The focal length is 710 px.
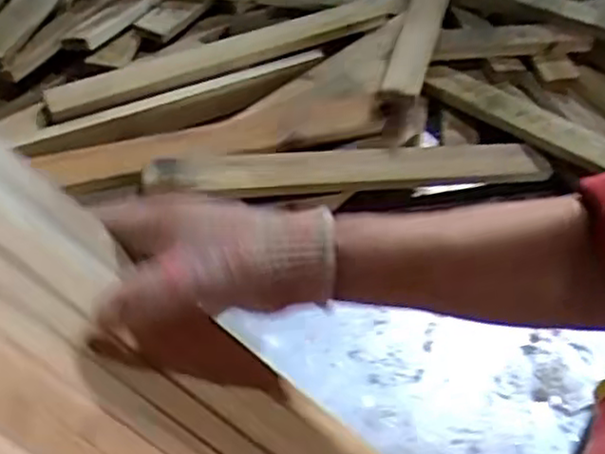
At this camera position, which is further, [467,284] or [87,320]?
[467,284]

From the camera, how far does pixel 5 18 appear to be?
102.2cm

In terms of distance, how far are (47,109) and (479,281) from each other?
701mm

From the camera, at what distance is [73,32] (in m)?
1.04

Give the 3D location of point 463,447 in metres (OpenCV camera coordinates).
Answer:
(0.152, 0.208, 0.661)

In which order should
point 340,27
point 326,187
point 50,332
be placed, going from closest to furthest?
point 50,332, point 326,187, point 340,27

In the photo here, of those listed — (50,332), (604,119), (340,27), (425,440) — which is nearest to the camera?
(50,332)

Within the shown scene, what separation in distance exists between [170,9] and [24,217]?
2.597 feet

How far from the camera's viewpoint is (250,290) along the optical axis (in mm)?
408

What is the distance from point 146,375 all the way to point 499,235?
8.83 inches

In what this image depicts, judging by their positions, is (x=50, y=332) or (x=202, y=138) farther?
(x=202, y=138)

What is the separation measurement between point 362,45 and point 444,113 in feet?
0.61

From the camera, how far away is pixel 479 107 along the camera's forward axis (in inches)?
38.66

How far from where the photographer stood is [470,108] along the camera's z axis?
3.219 feet

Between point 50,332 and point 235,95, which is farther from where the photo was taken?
point 235,95

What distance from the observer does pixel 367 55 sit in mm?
1067

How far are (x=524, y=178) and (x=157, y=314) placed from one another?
644 millimetres

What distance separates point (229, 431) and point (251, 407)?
27 mm

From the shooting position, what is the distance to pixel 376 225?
1.398ft

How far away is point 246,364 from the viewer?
0.45 meters

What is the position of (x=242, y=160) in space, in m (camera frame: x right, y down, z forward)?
(-0.072, -0.079, 0.851)

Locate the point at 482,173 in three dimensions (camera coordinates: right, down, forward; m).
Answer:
(0.232, -0.069, 0.896)

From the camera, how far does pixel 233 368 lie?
44.3 centimetres
